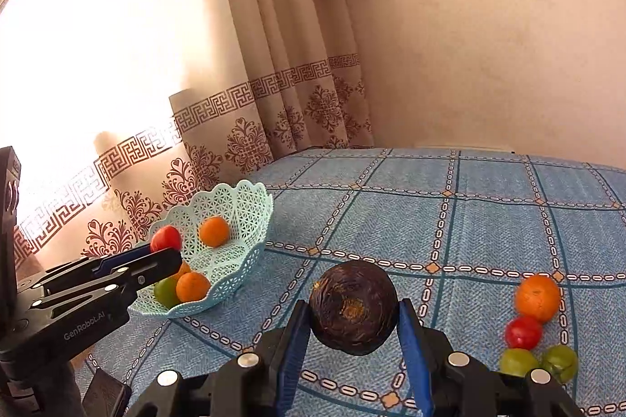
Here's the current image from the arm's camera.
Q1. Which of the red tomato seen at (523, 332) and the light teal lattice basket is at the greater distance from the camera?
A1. The light teal lattice basket.

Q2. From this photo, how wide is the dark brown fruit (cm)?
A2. Around 3.8 centimeters.

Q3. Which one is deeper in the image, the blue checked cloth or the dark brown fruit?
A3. The blue checked cloth.

